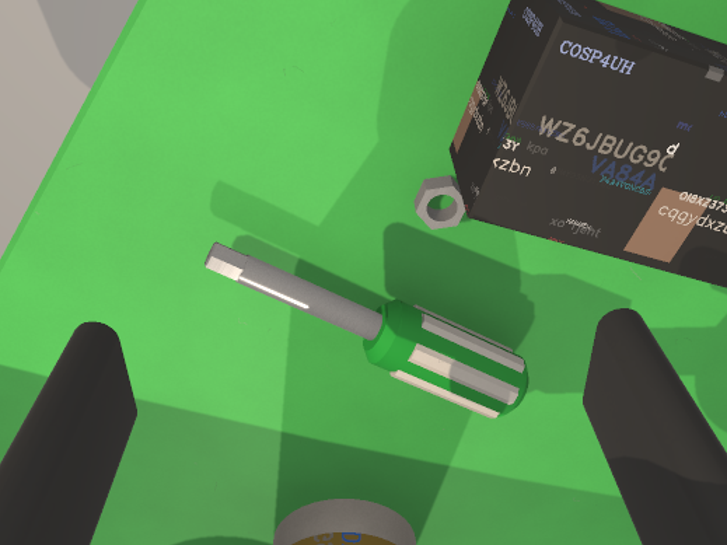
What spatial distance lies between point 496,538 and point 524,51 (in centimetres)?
21.4

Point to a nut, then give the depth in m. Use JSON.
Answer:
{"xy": [443, 215], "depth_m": 0.196}

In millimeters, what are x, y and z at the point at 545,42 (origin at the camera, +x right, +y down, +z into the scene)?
(36, -45, 135)

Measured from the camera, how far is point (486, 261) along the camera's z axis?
20.9cm

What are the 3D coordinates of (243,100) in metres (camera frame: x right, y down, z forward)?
(-0.032, -0.045, 0.179)

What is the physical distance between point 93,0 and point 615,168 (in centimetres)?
84.2

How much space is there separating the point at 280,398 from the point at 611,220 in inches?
5.23

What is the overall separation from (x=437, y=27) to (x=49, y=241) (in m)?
0.128

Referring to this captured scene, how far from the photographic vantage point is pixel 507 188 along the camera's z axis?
151 mm

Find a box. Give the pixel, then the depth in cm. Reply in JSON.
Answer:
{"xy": [636, 142], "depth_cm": 14.6}

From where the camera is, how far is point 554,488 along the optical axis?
0.889ft

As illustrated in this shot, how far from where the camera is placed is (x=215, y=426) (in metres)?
0.249

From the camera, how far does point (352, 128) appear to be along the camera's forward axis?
0.184 meters

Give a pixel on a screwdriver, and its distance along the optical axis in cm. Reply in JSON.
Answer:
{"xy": [398, 338], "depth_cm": 20.0}

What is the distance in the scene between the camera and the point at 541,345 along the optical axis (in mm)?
229

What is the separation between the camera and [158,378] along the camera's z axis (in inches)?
9.28

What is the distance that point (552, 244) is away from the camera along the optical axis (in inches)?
8.11
